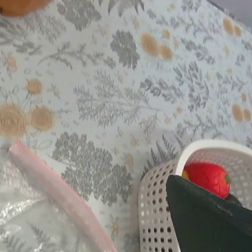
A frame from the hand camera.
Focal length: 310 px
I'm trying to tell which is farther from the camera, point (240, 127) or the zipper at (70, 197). Point (240, 127)
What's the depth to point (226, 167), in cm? 51 centimetres
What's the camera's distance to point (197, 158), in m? 0.46 metres
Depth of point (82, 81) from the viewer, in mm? 410 millimetres
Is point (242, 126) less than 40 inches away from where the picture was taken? Yes
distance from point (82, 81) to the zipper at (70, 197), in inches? 6 inches
